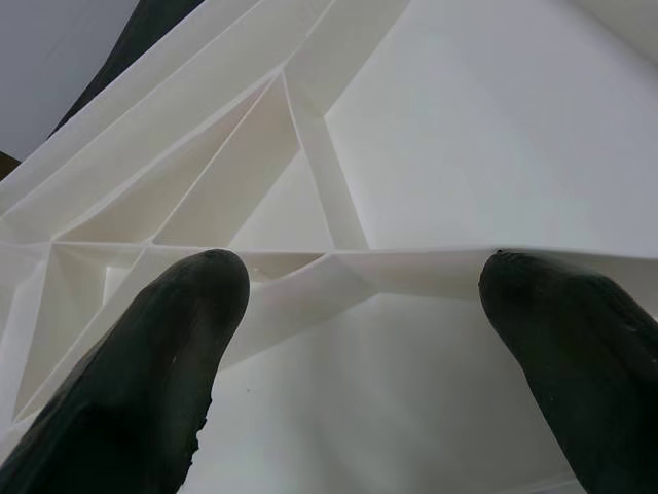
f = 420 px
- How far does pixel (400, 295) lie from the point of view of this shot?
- 14.4 cm.
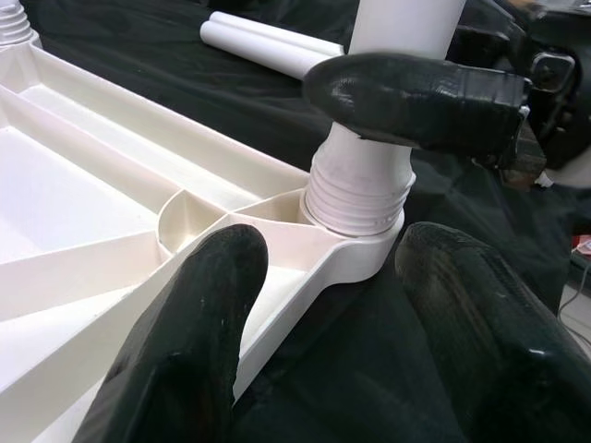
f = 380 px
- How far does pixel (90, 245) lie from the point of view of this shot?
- 16.8 cm.
